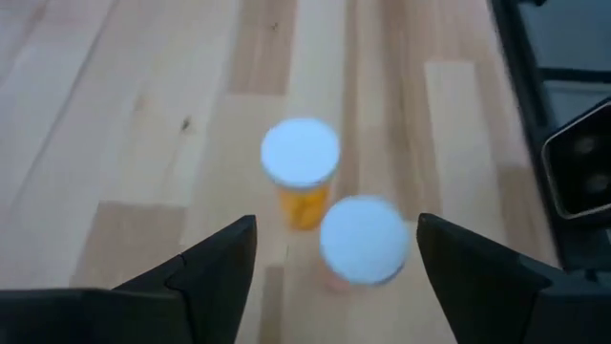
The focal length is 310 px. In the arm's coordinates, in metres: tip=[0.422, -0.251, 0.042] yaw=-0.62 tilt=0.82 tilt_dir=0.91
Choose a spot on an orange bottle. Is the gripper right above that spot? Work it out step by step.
Orange bottle: pixel (301, 163)
Spot straight below the gripper: (337, 228)
Gap right in the image ≈ -0.013 m
Gap up in the image ≈ 0.017 m
Image right, in the arm's axes = (cos(yaw), sin(yaw)) = (cos(-0.62), sin(-0.62)) = (0.814, -0.581)
Image up, in the arm's axes = (-sin(yaw), cos(yaw)) = (0.581, 0.814)
Move = gap right × image right + gap up × image up = -0.013 × (0.814, -0.581) + 0.017 × (0.581, 0.814) = (-0.001, 0.021) m
New position = tip + move = (0.422, -0.251) + (-0.001, 0.021) = (0.421, -0.230) m
Distance to move = √((-0.001)² + 0.021²) = 0.021 m
Lined up (within 0.02 m)? 0.021 ≥ 0.02, so no
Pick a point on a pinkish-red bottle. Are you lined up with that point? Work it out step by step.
Pinkish-red bottle: pixel (363, 238)
Spot straight below the gripper: (337, 228)
Gap right in the image ≈ 0.005 m
Gap up in the image ≈ -0.007 m
Image right, in the arm's axes = (cos(yaw), sin(yaw)) = (cos(-0.62), sin(-0.62)) = (0.814, -0.581)
Image up, in the arm's axes = (-sin(yaw), cos(yaw)) = (0.581, 0.814)
Move = gap right × image right + gap up × image up = 0.005 × (0.814, -0.581) + (-0.007) × (0.581, 0.814) = (0.000, -0.009) m
New position = tip + move = (0.422, -0.251) + (0.000, -0.009) = (0.422, -0.260) m
Distance to move = √(0.000² + (-0.009)²) = 0.009 m
Lined up (within 0.02 m)? 0.009 < 0.02, so yes
